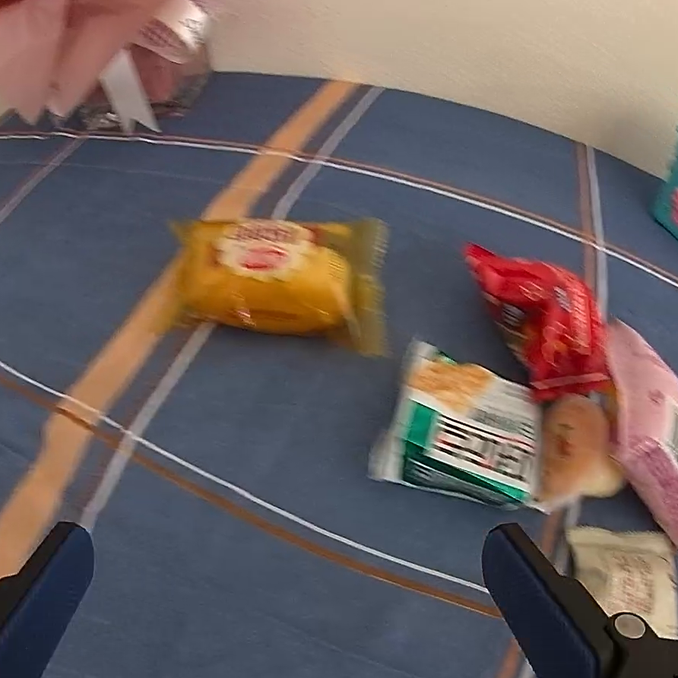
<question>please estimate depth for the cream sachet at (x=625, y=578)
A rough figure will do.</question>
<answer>Around 14 centimeters</answer>
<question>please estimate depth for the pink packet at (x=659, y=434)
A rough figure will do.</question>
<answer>Around 12 centimeters</answer>
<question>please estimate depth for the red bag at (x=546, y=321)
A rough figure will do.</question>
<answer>Around 17 centimeters</answer>
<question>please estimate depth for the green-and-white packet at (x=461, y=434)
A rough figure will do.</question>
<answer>Around 17 centimeters</answer>
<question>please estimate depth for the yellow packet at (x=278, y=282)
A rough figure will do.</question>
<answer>Around 20 centimeters</answer>
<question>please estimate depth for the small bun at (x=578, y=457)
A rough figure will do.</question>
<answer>Around 16 centimeters</answer>
